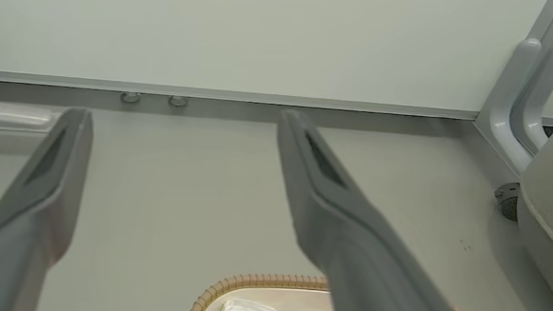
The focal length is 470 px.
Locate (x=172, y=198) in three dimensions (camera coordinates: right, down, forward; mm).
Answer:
(-158, 67, 710)

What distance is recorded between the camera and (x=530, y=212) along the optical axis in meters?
0.712

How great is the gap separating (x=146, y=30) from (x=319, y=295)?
46.5cm

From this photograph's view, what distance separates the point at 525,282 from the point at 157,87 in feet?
2.056

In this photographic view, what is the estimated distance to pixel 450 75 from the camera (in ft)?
2.878

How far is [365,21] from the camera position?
2.532 ft

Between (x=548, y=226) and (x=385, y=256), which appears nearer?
(x=385, y=256)

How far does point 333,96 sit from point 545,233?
14.17 inches

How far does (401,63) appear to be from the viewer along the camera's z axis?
2.757 feet

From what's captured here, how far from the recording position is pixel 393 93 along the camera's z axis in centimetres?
88.4

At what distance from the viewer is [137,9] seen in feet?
2.216

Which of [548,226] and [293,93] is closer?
[548,226]

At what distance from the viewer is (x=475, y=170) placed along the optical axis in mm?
940

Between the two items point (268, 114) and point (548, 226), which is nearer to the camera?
point (548, 226)

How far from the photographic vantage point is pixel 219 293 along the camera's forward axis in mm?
449

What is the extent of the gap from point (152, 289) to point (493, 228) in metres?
0.553

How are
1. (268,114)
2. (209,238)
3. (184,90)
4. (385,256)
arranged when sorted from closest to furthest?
(385,256), (209,238), (184,90), (268,114)

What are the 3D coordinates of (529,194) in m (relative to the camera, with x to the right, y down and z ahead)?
(0.336, 0.049, 0.717)

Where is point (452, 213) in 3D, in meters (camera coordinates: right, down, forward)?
(0.278, 0.090, 0.839)

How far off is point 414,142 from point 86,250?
0.647m

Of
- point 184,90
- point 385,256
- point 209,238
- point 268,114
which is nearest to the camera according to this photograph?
point 385,256

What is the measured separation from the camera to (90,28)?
2.227 feet

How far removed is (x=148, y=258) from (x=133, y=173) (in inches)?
6.27
